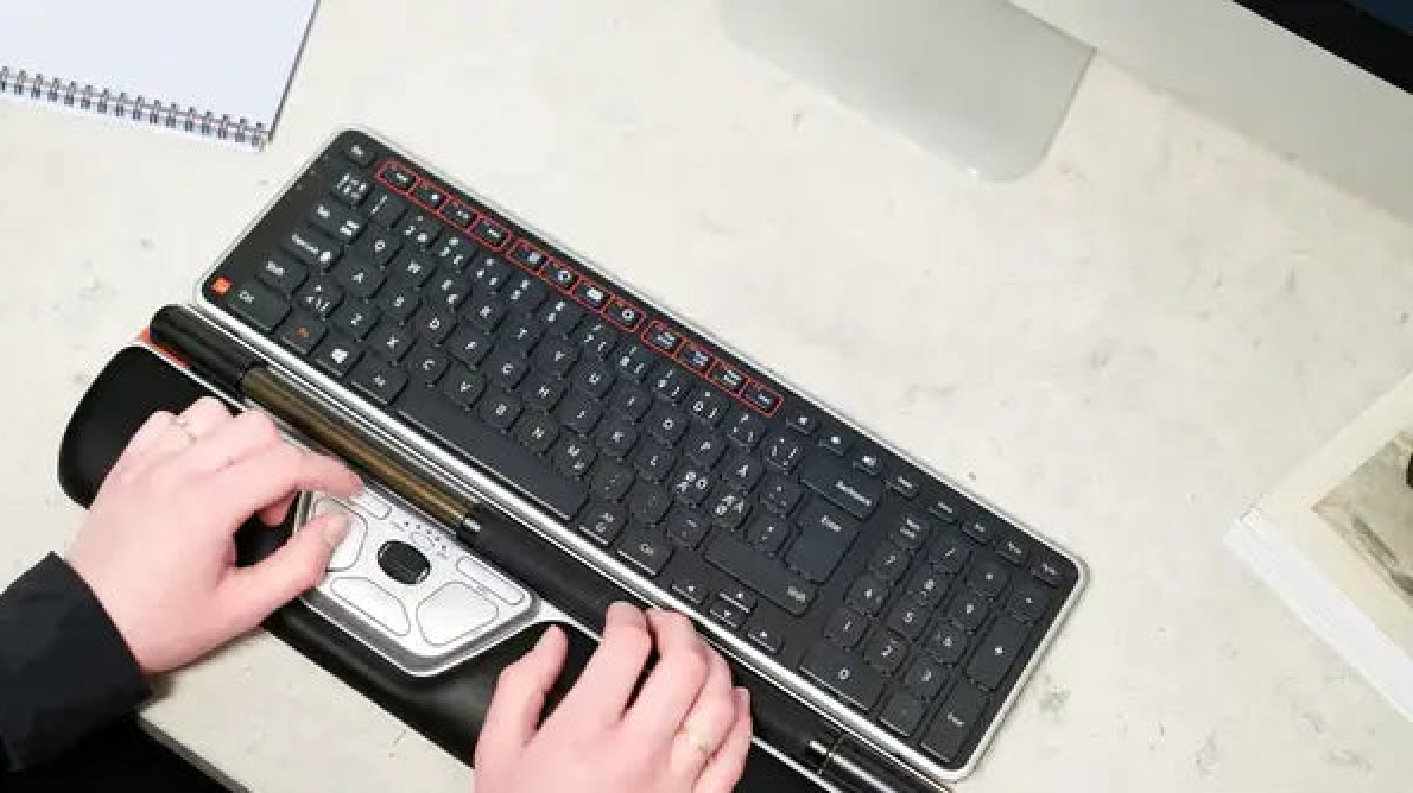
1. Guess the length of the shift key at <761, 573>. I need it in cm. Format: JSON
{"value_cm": 5.2}
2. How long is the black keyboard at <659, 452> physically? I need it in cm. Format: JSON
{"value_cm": 39.6}
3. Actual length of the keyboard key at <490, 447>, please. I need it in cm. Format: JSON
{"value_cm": 9.3}
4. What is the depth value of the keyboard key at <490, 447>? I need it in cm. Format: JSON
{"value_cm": 100.8}
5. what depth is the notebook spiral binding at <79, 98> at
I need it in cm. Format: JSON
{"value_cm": 109.0}
